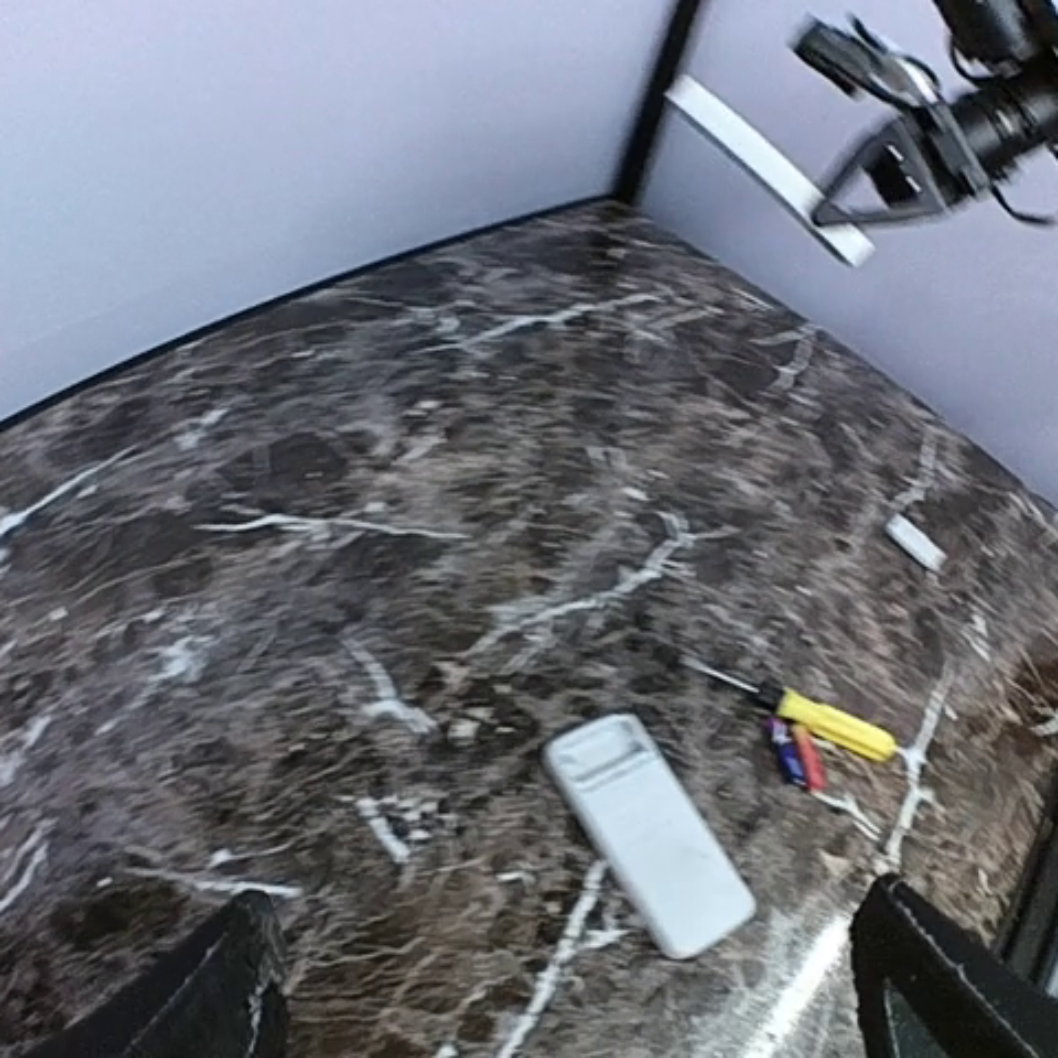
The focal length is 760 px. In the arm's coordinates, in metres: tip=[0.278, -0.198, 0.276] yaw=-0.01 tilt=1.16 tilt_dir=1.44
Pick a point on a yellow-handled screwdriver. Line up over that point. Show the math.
Yellow-handled screwdriver: pixel (834, 726)
Where the gripper would land: (422, 1036)
Gap right in the image ≈ 0.233 m
Gap up in the image ≈ 0.176 m
Image right, in the arm's axes = (cos(yaw), sin(yaw)) = (cos(-0.01), sin(-0.01)) = (1.000, -0.010)
Image up, in the arm's axes = (-sin(yaw), cos(yaw)) = (0.010, 1.000)
Move = gap right * image right + gap up * image up = 0.233 * (1.000, -0.010) + 0.176 * (0.010, 1.000) = (0.235, 0.174) m
Goal = tip + move = (0.278, -0.198) + (0.235, 0.174) = (0.513, -0.024) m
Length of the move = sqrt(0.235^2 + 0.174^2) = 0.292 m
Lined up to begin with (within 0.02 m)? 0.292 >= 0.02, so no
